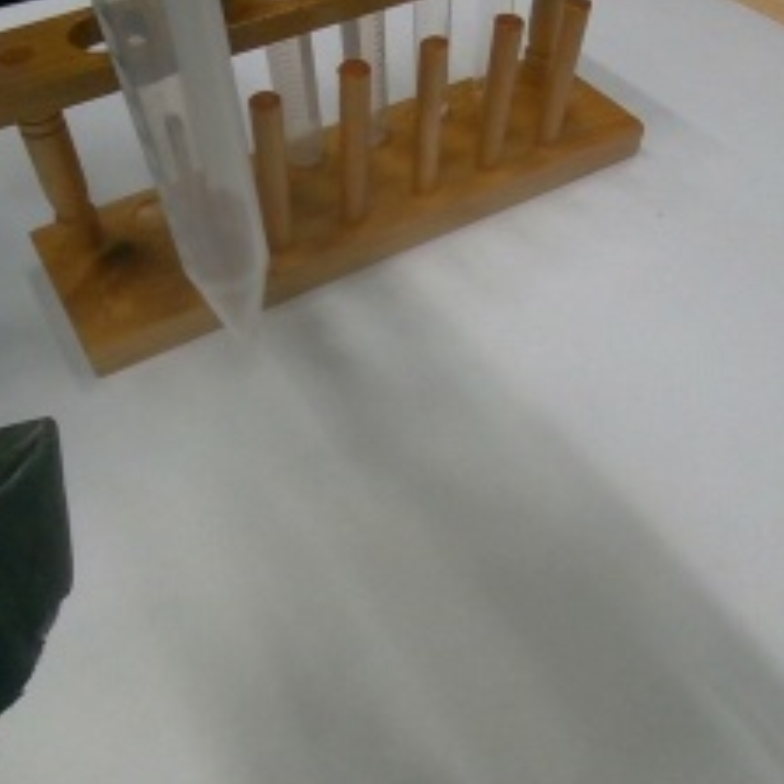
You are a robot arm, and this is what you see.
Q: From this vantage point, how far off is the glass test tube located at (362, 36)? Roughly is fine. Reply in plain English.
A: Estimated at 26 cm.
